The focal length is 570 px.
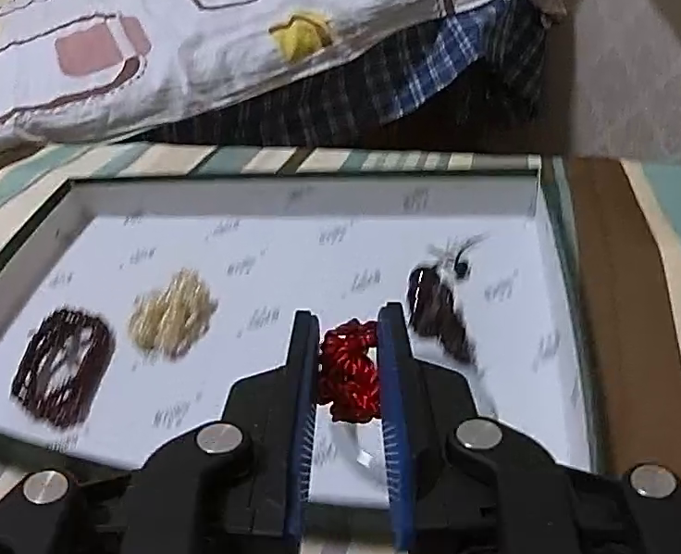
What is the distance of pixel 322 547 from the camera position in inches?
8.00

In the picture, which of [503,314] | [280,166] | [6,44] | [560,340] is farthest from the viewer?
[6,44]

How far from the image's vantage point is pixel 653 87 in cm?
75.5

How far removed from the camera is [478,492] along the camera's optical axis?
73 mm

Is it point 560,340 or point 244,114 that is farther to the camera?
point 244,114

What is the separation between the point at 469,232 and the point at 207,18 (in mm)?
559

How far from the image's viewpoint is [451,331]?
10.19 inches

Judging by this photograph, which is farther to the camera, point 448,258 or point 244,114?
point 244,114

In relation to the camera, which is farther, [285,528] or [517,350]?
[517,350]

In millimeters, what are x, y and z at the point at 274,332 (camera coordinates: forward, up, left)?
(292, -29, 34)

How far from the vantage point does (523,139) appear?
1.076 m

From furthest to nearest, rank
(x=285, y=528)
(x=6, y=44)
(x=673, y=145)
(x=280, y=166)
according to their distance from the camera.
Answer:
(x=673, y=145) → (x=6, y=44) → (x=280, y=166) → (x=285, y=528)

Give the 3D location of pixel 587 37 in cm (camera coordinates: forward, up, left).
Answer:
(81.9, 38.5, -41.3)

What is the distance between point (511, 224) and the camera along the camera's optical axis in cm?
33.0

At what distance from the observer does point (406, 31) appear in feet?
2.507

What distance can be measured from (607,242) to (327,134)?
554 mm

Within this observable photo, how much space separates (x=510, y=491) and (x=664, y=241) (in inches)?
11.37

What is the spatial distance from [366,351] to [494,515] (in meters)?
0.056

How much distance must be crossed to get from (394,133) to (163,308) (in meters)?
0.625

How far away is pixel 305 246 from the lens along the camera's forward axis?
0.341 m

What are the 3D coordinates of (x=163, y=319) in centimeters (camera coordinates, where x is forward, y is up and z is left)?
(28.6, -2.4, 9.2)

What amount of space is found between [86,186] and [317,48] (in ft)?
1.388

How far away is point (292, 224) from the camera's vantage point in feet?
1.174
